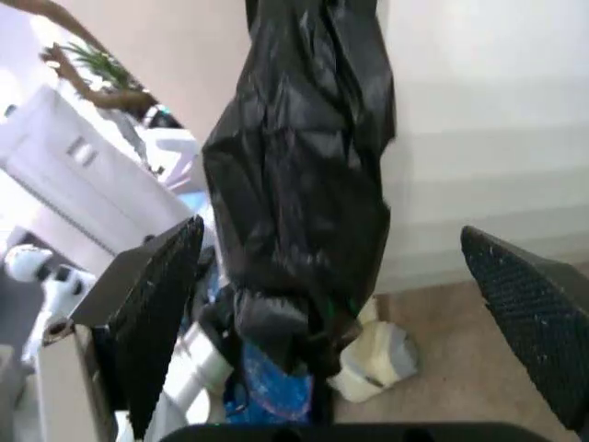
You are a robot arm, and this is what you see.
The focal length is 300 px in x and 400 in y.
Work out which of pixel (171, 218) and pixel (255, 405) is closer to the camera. Pixel (255, 405).
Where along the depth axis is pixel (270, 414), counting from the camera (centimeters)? 66.5cm.
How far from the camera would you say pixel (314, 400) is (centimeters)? 64.0cm.
